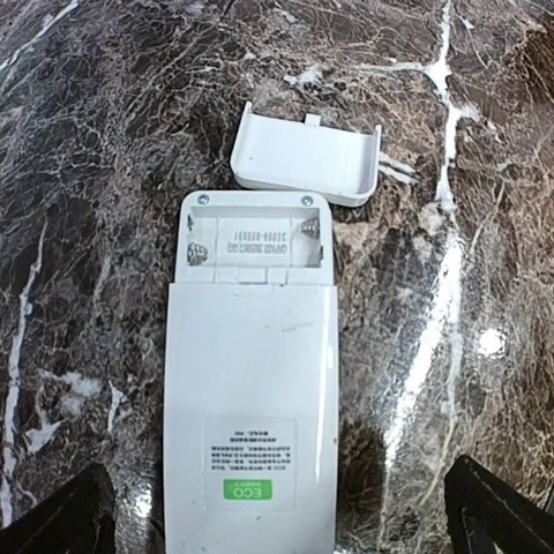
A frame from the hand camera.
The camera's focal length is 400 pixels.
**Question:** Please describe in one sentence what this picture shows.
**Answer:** A white remote control lies face down on a dark brown marble-patterned surface with its battery compartment open and the detached cover beside it, while the dark tips of a gripper are visible at the lower edges.

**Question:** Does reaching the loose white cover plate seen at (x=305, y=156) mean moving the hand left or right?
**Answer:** right

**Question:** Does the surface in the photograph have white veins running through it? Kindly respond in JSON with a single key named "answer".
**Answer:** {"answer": "yes"}

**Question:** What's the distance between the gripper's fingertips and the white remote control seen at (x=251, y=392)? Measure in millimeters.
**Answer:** approx. 32 millimetres

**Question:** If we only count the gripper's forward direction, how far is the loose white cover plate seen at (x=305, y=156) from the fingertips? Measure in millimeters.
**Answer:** approx. 96 millimetres

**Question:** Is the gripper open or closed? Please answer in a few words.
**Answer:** The gripper is open.

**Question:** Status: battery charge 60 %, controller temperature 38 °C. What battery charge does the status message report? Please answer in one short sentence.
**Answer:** The reported battery charge is 60 %.

